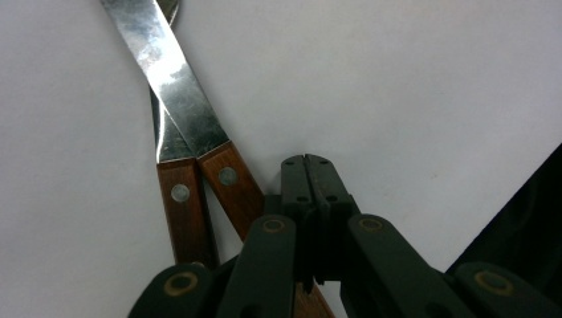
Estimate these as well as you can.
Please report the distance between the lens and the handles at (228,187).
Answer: about 0.096 metres
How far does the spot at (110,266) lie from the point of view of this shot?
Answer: about 0.100 metres
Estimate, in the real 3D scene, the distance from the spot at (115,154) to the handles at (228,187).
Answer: about 0.040 metres
